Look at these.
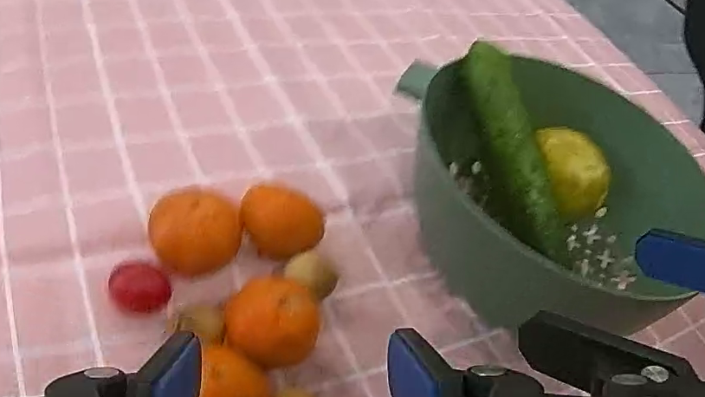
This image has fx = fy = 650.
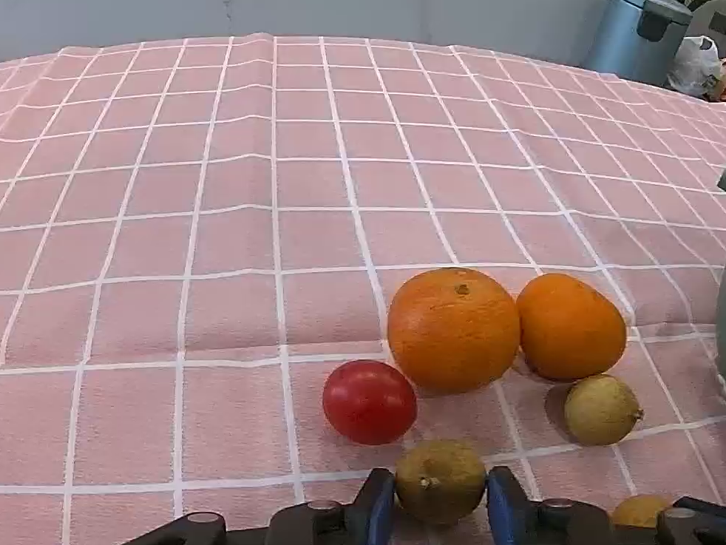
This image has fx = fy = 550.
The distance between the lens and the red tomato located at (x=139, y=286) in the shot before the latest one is 0.289 m.
